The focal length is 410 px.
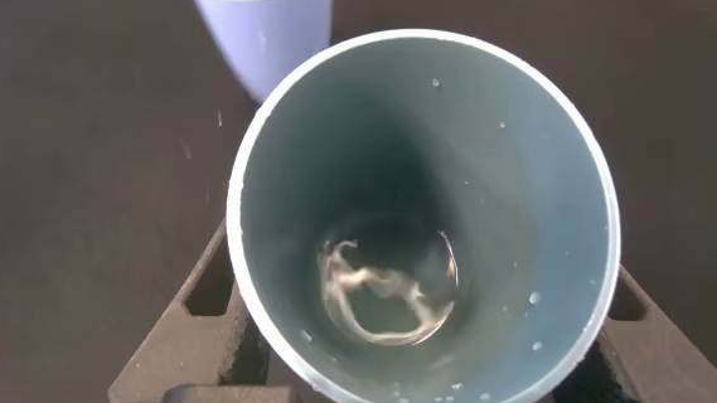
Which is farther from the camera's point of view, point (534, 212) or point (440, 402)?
point (534, 212)

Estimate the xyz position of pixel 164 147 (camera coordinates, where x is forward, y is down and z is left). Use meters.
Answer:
(0.267, -0.034, 0.125)

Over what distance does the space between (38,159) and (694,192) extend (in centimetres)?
42.2

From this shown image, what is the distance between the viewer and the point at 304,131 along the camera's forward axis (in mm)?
106

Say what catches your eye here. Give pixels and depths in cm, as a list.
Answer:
- light blue cup (260, 24): 20.8 cm

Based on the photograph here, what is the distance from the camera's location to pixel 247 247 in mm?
82

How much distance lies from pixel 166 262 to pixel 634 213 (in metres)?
0.28

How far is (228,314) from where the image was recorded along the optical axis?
0.10 metres

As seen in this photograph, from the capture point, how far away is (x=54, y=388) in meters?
0.21

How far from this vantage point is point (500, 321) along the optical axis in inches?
4.54

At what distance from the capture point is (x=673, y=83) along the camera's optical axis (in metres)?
0.30

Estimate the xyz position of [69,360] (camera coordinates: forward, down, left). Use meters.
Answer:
(0.215, 0.083, 0.151)

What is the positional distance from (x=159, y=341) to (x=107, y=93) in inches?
10.12

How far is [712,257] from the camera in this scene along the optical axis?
0.780 ft

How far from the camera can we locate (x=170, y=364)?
0.08m

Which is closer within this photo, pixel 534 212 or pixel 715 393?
pixel 715 393

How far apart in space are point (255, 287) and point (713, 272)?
0.28 meters
